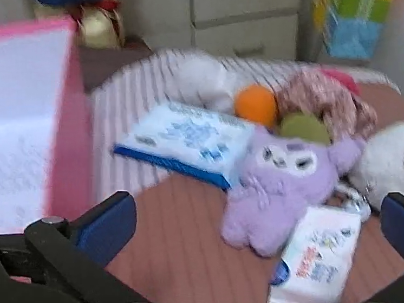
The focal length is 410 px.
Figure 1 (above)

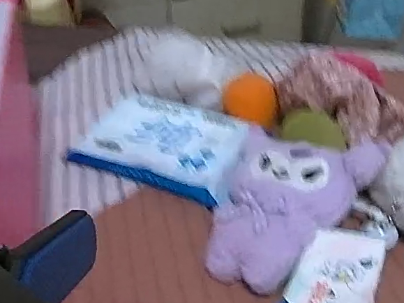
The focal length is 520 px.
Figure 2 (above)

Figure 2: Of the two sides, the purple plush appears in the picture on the right.
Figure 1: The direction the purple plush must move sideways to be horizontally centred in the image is left.
